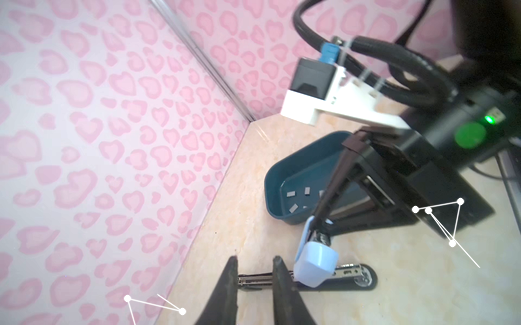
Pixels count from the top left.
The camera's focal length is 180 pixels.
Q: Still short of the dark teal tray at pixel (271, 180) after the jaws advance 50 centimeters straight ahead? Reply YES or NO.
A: NO.
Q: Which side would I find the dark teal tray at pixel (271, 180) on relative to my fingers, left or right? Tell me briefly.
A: Hmm, right.
